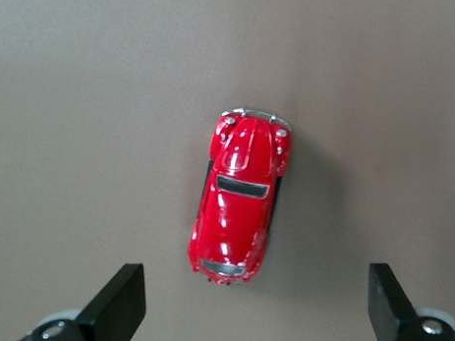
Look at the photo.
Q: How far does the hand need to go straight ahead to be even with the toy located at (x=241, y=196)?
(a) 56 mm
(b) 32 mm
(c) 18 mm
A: a
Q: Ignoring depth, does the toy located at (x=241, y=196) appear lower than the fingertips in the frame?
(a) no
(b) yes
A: a
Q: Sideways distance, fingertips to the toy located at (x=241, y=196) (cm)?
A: 1.3 cm left
